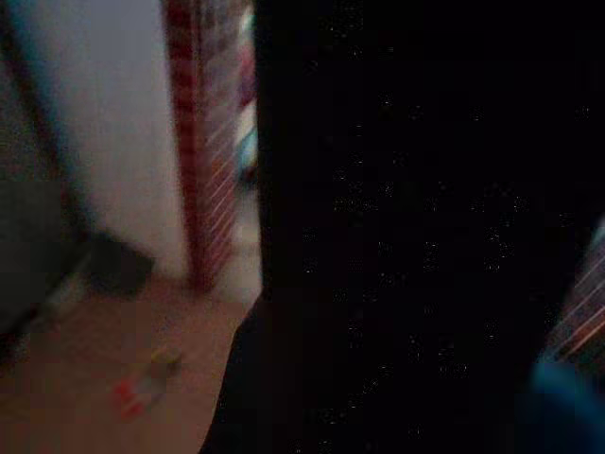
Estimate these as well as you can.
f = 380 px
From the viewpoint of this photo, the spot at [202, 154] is 72.7 cm away.
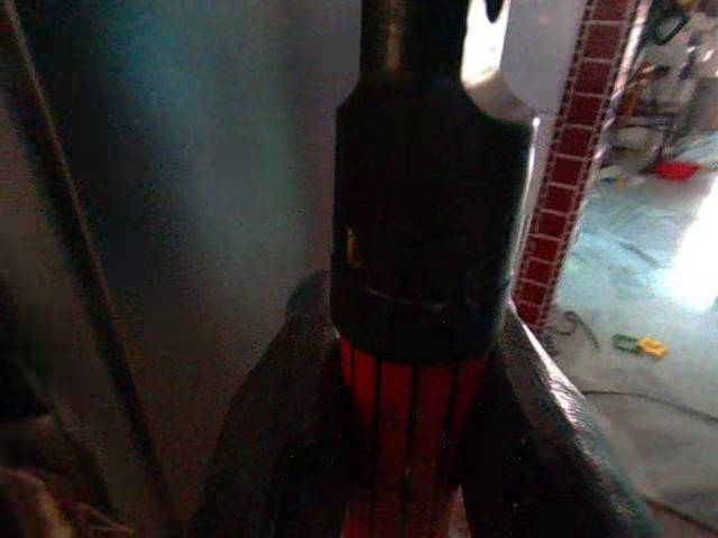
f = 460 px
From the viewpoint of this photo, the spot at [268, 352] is 6.8 cm away.
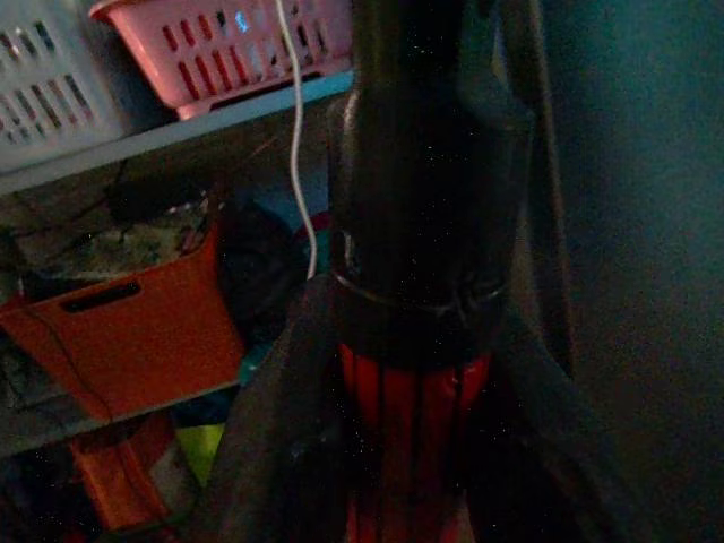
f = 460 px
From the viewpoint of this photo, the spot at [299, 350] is 6.4 cm away.
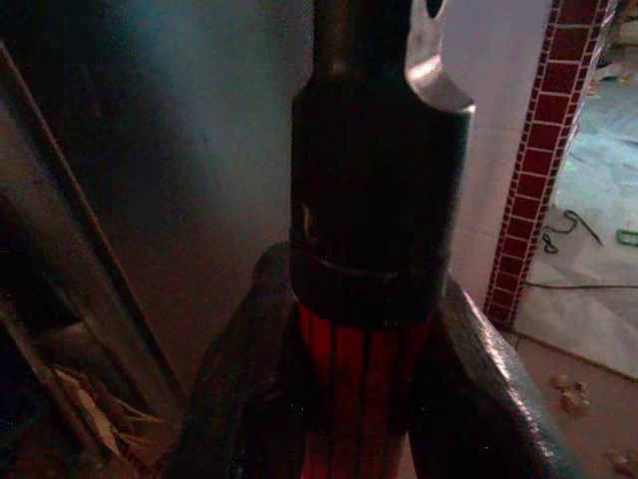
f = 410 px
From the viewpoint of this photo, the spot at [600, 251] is 107.5 cm away.
